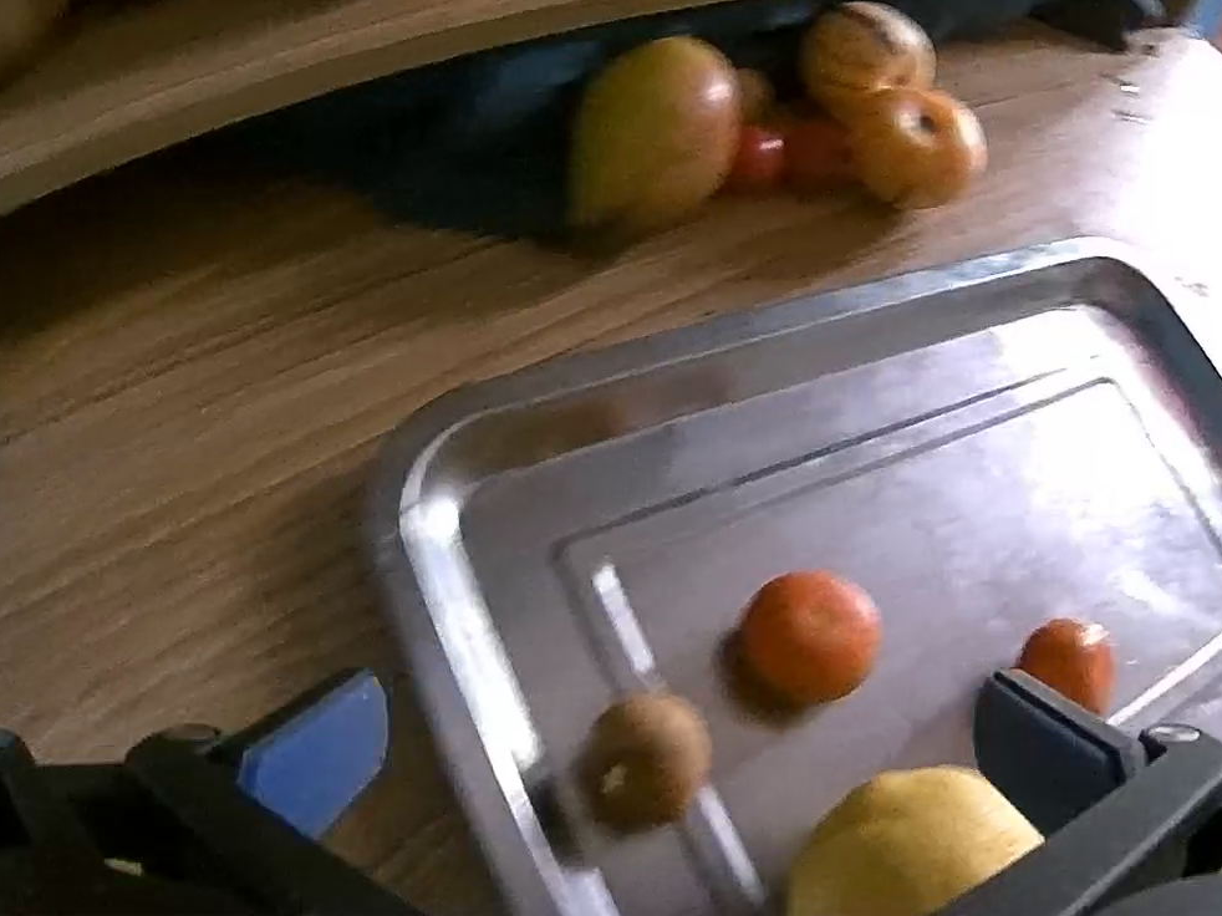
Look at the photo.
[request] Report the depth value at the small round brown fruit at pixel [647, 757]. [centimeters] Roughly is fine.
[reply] 19 centimeters
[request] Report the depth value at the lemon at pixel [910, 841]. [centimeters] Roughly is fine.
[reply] 16 centimeters
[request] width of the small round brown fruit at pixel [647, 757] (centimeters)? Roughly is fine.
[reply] 3 centimeters
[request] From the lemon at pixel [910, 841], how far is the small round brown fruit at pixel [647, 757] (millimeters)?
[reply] 58 millimeters
